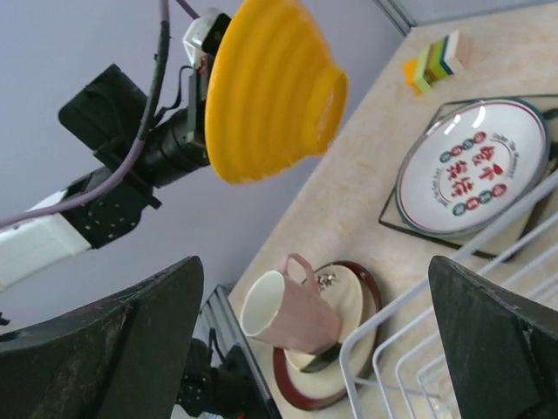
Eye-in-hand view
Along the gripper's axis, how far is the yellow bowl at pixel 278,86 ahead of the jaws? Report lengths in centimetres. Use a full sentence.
Along the tool axis, the yellow bowl at pixel 278,86 sits beyond the tool tip by 10.5 cm.
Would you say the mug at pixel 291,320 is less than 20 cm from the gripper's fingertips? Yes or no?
No.
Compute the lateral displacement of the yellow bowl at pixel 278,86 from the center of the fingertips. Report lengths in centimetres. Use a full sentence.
Centering the tool tip on the yellow bowl at pixel 278,86 calls for a sideways translation of 2.2 cm to the left.
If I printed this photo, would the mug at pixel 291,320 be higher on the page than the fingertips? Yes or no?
No.
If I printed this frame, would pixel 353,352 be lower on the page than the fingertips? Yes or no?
Yes.
